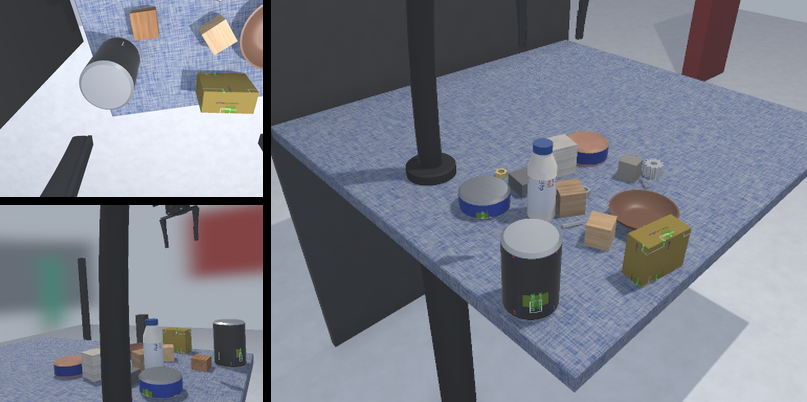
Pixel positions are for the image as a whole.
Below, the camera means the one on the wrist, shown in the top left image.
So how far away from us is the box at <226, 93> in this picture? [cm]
34.4
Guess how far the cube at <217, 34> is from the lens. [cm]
33.3
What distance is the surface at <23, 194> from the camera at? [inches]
70.2
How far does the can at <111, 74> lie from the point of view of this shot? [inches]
12.0
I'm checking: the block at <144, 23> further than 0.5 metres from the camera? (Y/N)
N
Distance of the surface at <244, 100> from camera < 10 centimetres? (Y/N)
N
